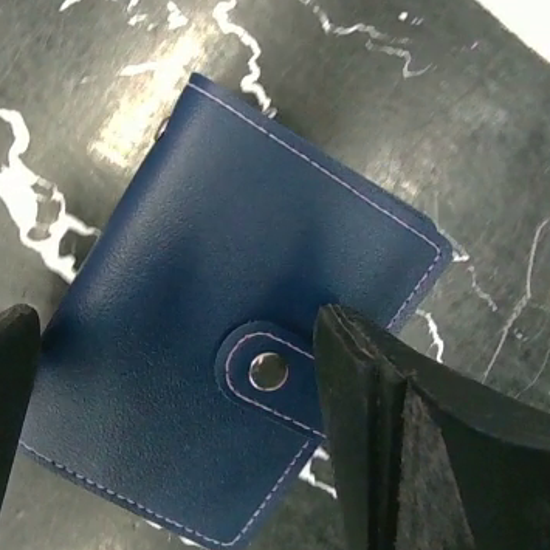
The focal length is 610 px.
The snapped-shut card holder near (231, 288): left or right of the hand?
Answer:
right
